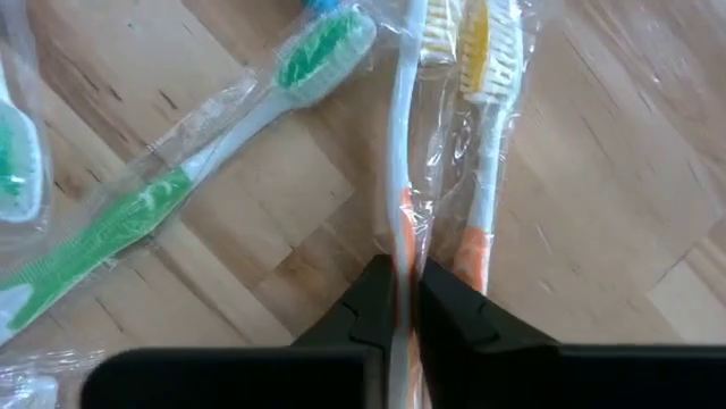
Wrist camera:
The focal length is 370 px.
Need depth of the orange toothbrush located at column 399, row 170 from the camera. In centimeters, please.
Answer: 10.2 cm from the camera.
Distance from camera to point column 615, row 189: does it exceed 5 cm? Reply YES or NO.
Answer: YES
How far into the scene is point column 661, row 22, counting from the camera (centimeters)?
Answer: It's about 11.6 cm away.
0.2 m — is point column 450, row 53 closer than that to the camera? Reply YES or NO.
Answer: YES
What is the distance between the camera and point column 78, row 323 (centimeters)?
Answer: Somewhere near 10.1 cm.
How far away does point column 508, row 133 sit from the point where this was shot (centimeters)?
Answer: About 10.9 cm.
